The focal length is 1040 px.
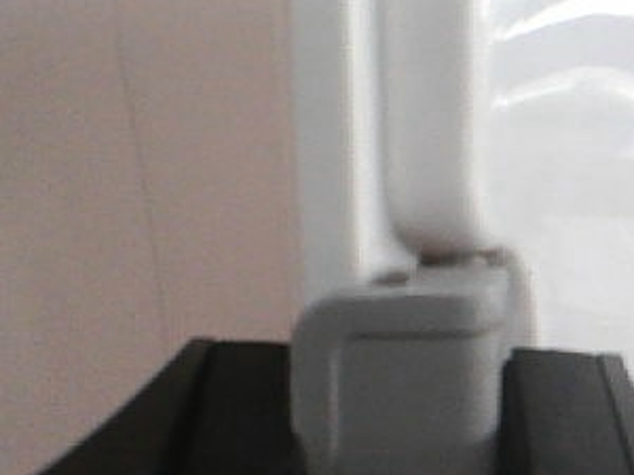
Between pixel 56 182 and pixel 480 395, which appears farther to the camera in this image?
pixel 56 182

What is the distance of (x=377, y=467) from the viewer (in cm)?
9.8

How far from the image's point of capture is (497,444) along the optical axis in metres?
0.099

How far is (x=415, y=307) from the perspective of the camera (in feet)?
0.317

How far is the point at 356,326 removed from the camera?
9.6 centimetres

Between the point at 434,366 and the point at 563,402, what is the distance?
0.013 meters

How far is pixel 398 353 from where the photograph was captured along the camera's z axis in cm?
9.7

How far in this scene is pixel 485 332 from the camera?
97 mm

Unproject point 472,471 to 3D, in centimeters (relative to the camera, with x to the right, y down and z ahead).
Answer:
(1.5, 2.2, 9.8)

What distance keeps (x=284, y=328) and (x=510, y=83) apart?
4.2cm

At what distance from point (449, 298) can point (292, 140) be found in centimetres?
2.7

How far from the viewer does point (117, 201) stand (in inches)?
5.63

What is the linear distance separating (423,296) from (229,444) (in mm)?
23

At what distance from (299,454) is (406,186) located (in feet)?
0.100

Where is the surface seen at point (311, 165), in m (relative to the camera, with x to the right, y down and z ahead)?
(-0.001, -0.008, 0.109)

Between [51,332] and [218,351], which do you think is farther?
[51,332]

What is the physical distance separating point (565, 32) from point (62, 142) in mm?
69

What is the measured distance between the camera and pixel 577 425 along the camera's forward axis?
97 mm

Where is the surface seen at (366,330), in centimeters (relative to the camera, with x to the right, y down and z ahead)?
(0.5, 0.9, 9.7)

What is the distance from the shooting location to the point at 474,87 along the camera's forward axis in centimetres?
11.0

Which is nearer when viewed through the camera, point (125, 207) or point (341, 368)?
point (341, 368)
